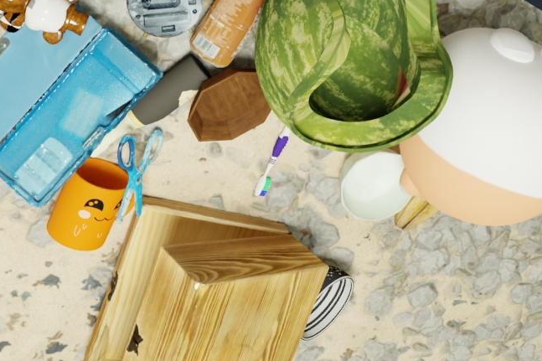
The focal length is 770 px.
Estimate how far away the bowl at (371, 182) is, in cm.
114.1
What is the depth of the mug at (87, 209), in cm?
102.2
